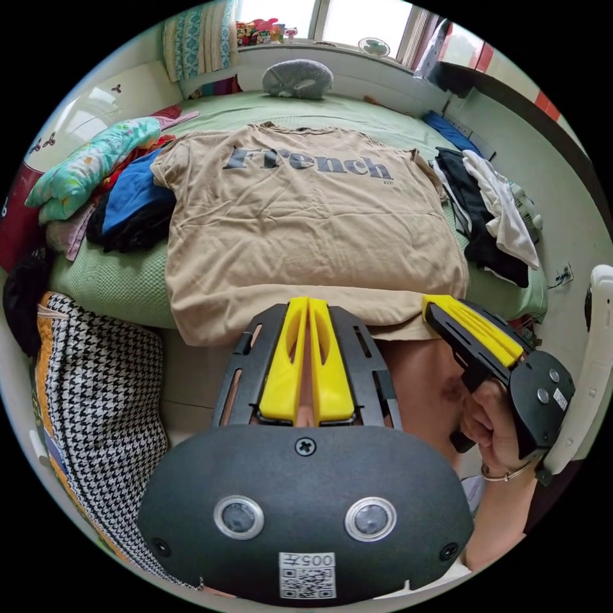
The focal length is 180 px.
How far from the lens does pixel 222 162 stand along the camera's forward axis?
0.850ft

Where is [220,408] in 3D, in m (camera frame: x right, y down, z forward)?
(-0.036, 0.040, 0.062)

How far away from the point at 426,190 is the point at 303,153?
0.304 m

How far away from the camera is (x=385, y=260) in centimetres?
26.7

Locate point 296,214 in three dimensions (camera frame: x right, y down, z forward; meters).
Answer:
(-0.021, -0.159, 0.272)

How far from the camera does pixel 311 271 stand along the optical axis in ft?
0.853

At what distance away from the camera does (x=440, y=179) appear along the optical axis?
0.332 m

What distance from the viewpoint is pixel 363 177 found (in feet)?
1.056

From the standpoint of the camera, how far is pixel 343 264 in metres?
0.262

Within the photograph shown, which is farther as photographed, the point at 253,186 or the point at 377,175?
the point at 377,175

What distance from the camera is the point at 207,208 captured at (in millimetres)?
254

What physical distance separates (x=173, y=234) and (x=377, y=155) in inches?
20.45

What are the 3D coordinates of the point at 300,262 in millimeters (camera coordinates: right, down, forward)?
(-14, -71, 259)

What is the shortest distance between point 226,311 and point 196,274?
0.264 feet

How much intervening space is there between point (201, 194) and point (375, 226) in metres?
0.307

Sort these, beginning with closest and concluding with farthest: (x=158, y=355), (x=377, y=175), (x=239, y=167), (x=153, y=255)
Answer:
(x=153, y=255) < (x=239, y=167) < (x=377, y=175) < (x=158, y=355)

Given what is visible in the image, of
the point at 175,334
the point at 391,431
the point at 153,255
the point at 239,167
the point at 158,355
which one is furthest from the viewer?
the point at 175,334

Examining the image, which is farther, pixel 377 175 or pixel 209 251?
pixel 377 175

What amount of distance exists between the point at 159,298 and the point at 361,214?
0.380 m

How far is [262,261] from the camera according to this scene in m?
0.257

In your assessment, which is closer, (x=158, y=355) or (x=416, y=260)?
(x=416, y=260)

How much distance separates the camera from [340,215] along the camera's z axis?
27.7 cm

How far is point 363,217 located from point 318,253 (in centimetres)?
11.1
